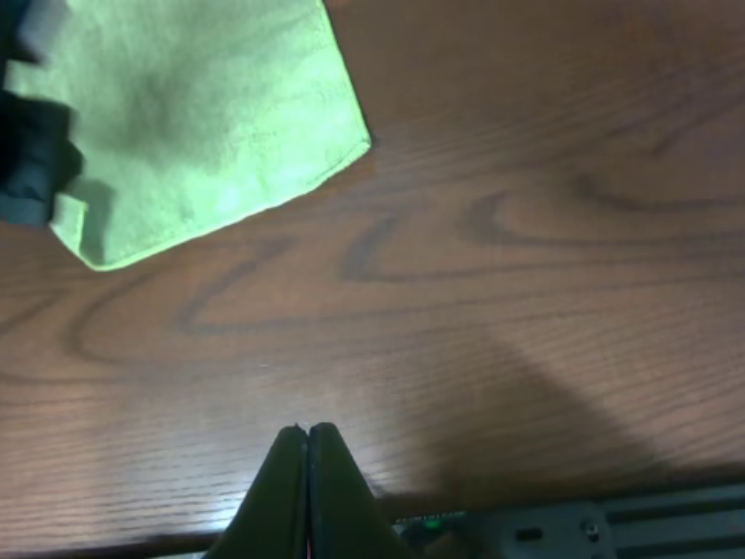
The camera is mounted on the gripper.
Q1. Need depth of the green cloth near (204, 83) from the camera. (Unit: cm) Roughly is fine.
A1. 42

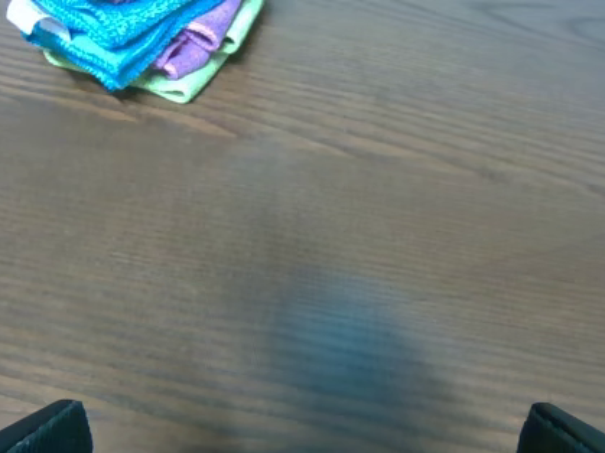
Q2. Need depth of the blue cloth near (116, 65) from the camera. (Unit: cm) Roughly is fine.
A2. 26

